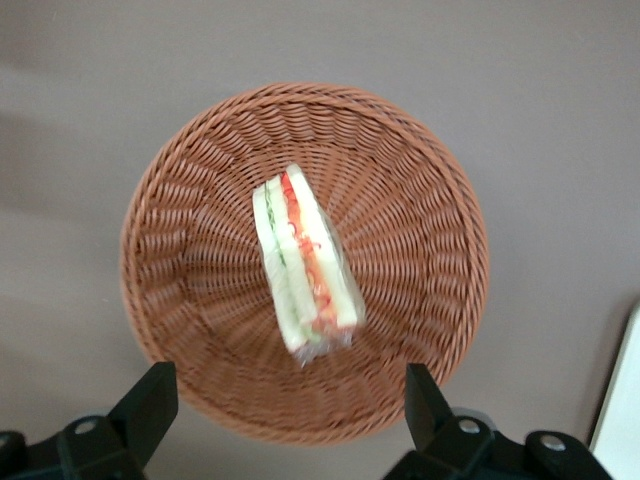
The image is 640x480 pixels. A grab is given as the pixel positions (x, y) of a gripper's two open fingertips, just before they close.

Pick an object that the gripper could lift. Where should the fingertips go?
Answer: [[264, 323], [366, 262]]

